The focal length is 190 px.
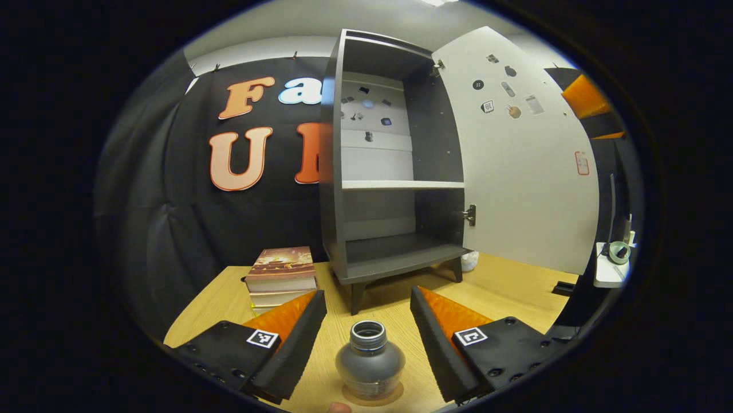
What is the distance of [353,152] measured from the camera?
62.1cm

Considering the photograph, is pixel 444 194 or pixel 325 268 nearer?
pixel 444 194

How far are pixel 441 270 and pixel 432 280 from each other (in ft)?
0.284

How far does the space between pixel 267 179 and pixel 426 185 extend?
617 mm

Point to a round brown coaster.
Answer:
(393,394)

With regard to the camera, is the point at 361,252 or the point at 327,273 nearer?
the point at 361,252

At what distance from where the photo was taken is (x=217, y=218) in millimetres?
606

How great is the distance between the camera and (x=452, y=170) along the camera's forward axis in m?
0.511

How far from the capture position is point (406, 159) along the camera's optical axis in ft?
2.297

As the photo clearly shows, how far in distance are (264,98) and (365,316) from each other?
3.431 ft

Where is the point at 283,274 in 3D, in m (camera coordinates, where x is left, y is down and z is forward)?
(0.206, 0.175, 0.382)

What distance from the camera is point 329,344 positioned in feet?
0.862

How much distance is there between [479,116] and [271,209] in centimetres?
80.9

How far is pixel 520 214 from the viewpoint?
297 millimetres

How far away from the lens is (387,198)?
2.126ft

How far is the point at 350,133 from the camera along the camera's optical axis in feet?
2.000

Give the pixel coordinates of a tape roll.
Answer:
(618, 252)

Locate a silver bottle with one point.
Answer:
(369, 362)

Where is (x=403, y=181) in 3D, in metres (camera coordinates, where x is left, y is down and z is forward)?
(-0.068, -0.064, 0.366)

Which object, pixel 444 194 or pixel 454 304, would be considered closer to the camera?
pixel 454 304

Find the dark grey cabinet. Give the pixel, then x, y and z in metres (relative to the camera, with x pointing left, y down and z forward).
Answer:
(389, 172), at (-0.075, -0.158, 0.681)
